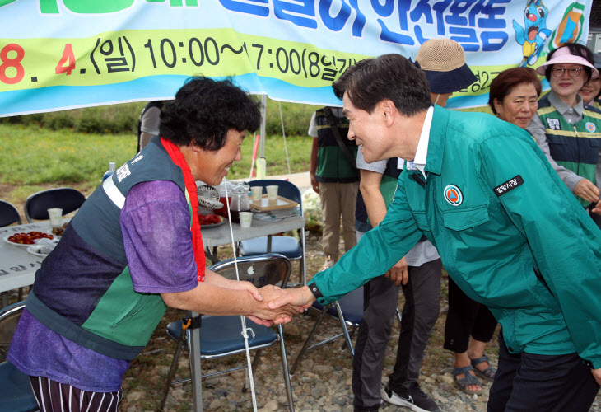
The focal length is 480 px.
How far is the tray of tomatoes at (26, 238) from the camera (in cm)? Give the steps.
Endpoints: (5, 241), (53, 235)
Actual size ≈ 31.3 cm
Size in the image = √((53 - 5)² + (241 - 235)²) = 48 px
Depth = focal length · actual size / size in the image = 480 · 31.3 / 48 = 313.0 cm
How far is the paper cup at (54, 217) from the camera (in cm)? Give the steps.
Endpoints: (55, 208), (55, 227)
Actual size ≈ 13.7 cm
Size in the image = 227 - 208 = 19 px
Depth = focal length · actual size / size in the image = 480 · 13.7 / 19 = 346.1 cm
